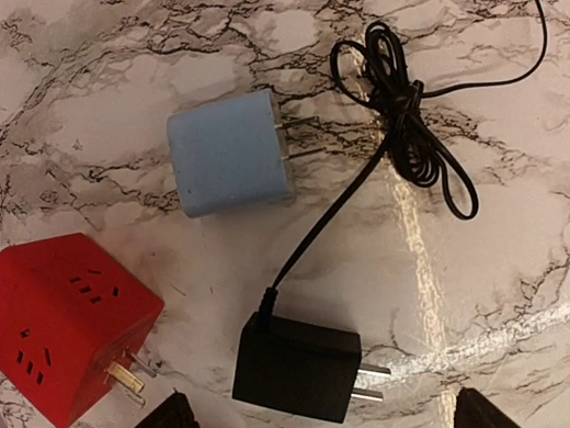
If objects were handed over in order from the top of the image to the bottom, which of the black plug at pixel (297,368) or the small pale-blue block at pixel (224,142) would be handed over first?
A: the black plug
B: the small pale-blue block
-> B
If this photo were rotated a quarter turn clockwise, which part would the red cube socket end up in, top or bottom?
A: top
B: bottom
-> A
If this picture were rotated 180 degrees, would the black plug end up to the right or left of the red cube socket?
A: left
B: right
-> A
A scan reads the image's pixels row by row starting from the top. Which does it reach first, the red cube socket or the small pale-blue block at pixel (224,142)?
A: the red cube socket
B: the small pale-blue block
-> B
